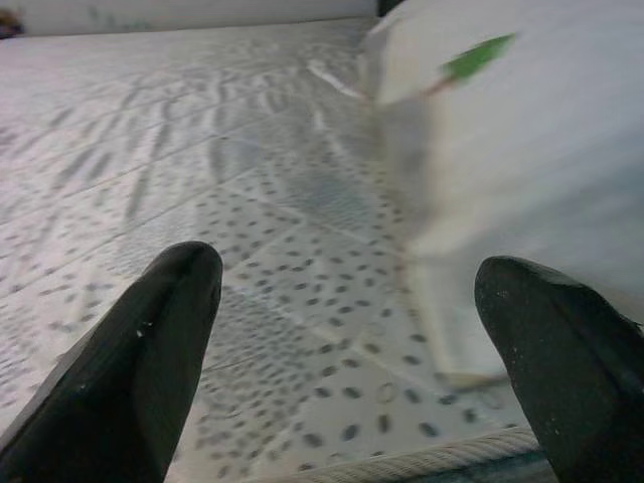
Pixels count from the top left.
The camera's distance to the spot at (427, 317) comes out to 24.9 centimetres.
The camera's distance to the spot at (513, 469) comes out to 18.1 centimetres.
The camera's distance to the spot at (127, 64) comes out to 86.1 centimetres.
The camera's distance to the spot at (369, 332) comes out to 24.0 centimetres.
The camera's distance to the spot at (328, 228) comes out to 33.2 centimetres.
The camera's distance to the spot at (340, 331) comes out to 24.1 centimetres.
